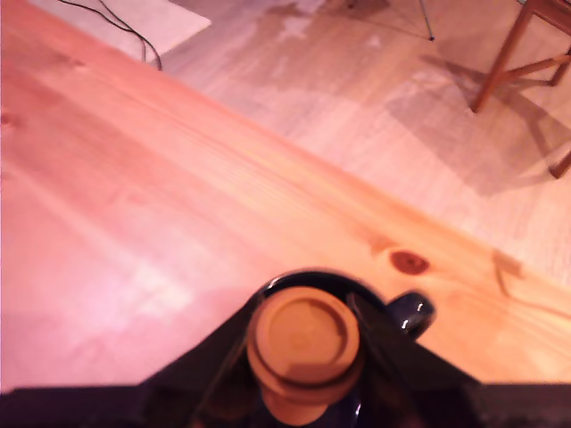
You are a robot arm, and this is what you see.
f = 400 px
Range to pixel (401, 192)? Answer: 51.9 in
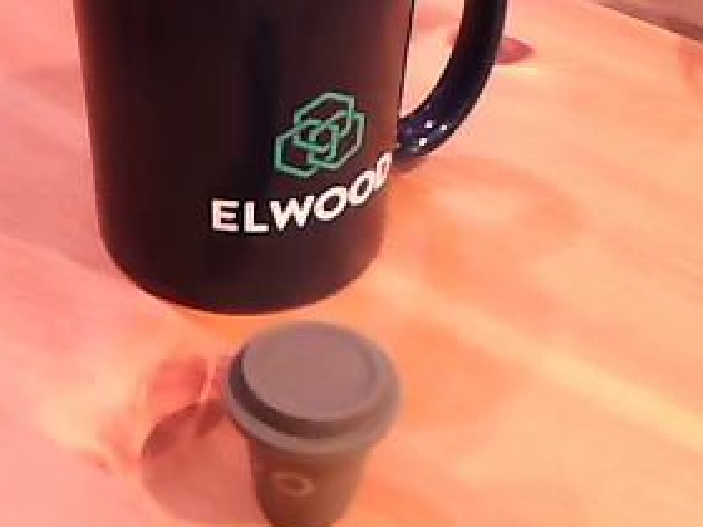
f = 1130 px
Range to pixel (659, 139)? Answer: 14.6 in
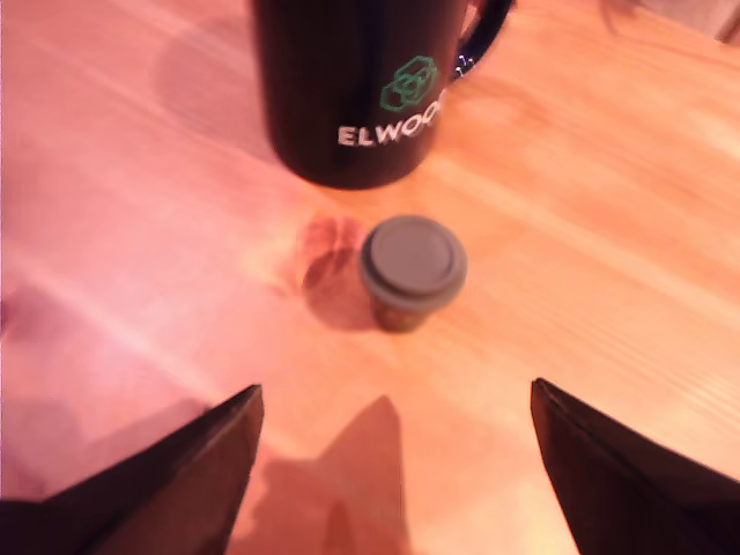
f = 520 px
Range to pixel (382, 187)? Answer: 9.0 in
